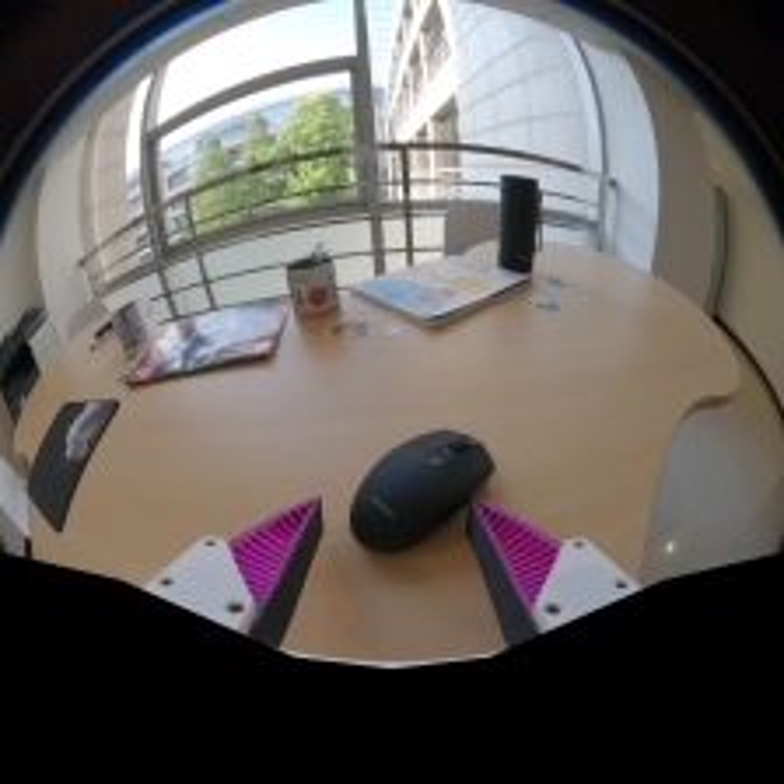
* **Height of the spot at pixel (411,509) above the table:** 0.034 m
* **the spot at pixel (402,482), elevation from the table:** 0.040 m
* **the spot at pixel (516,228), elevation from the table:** 0.093 m
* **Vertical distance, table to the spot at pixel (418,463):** 0.040 m
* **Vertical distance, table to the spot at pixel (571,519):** 0.000 m
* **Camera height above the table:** 0.197 m
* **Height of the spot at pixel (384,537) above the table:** 0.023 m
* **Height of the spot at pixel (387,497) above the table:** 0.037 m
